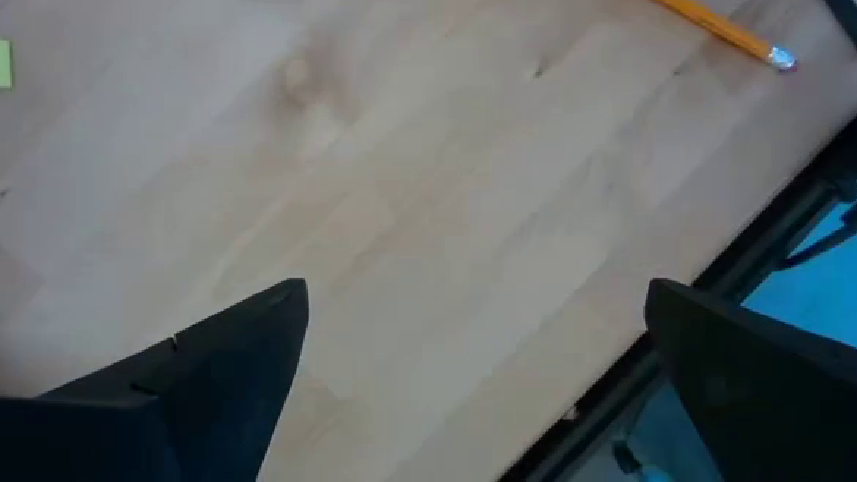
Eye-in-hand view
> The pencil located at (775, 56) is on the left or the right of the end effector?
right
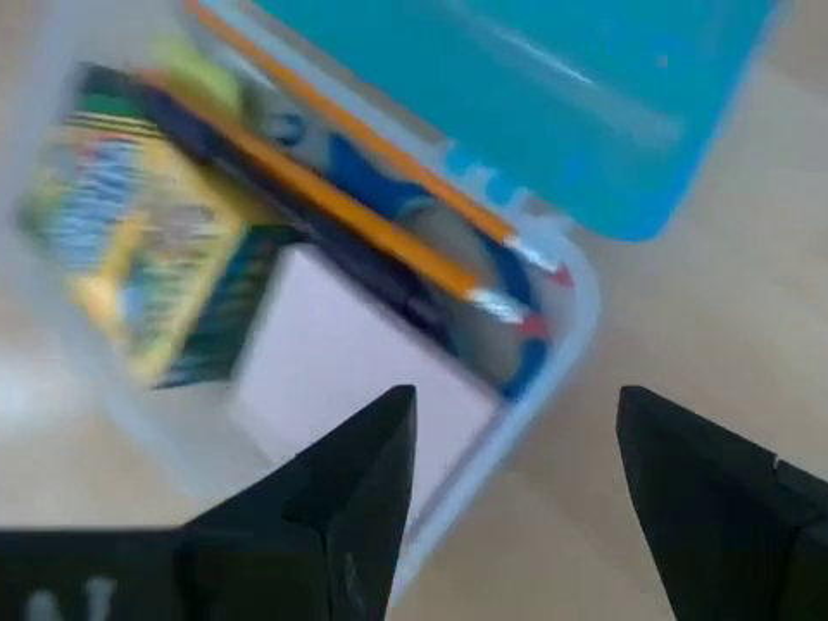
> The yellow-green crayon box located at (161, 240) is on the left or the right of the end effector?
left
